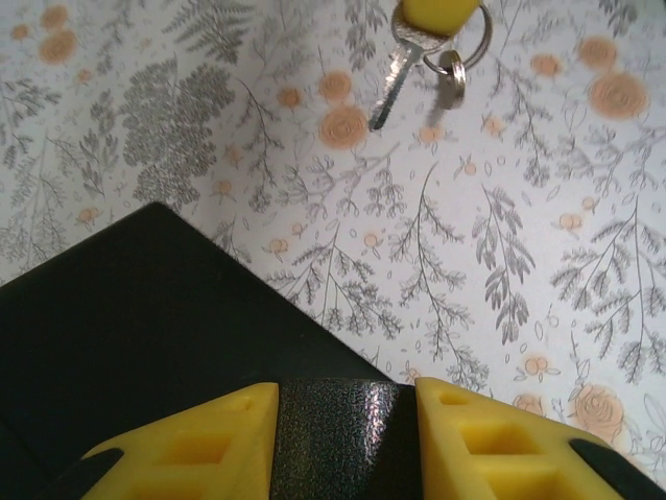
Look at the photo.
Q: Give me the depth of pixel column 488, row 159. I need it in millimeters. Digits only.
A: 293
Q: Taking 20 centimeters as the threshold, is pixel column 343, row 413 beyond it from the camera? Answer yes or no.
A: no
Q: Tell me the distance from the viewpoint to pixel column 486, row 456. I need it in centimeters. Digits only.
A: 6.0
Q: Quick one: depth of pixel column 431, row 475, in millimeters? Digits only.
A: 72
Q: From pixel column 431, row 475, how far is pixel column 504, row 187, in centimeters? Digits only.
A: 25.2
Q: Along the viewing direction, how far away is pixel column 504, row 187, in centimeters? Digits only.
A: 28.5
